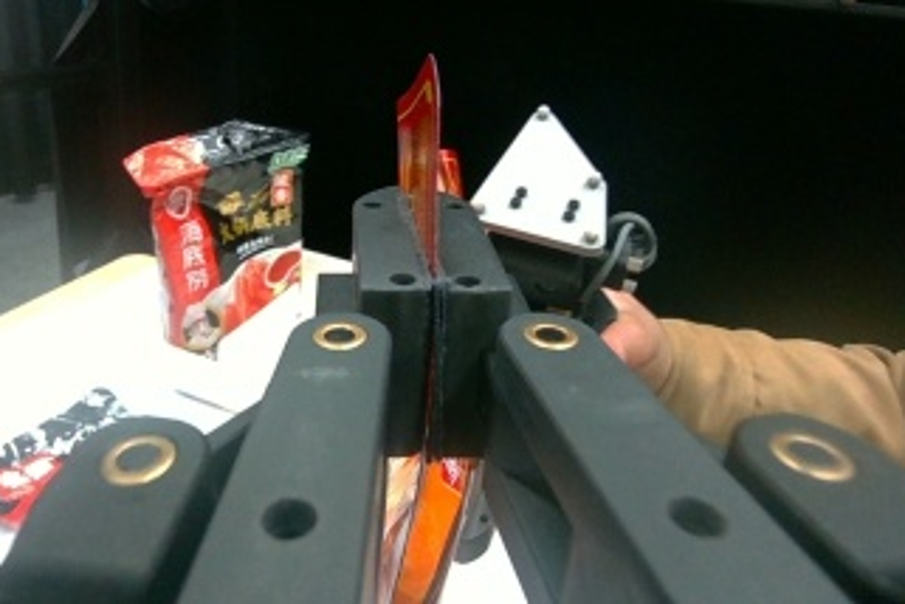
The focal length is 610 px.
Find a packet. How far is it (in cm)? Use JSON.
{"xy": [218, 176], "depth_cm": 45.7}
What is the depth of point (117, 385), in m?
0.510
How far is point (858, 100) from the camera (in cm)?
87.8
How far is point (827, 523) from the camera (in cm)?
5.0
